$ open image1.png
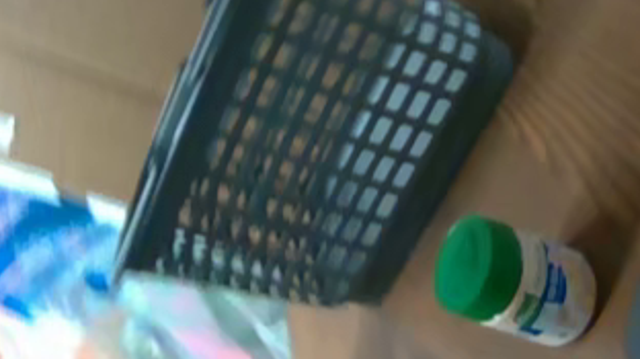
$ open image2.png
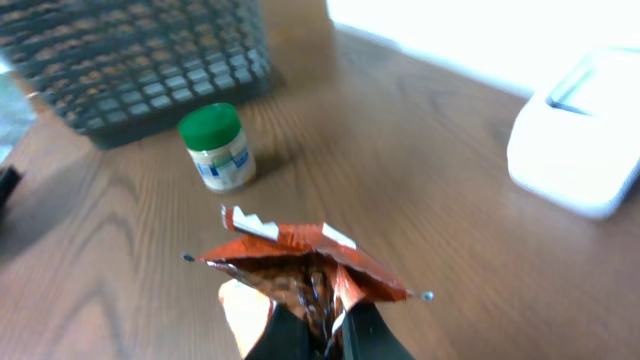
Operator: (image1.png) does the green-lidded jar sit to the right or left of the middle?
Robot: right
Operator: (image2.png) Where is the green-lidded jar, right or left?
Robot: left
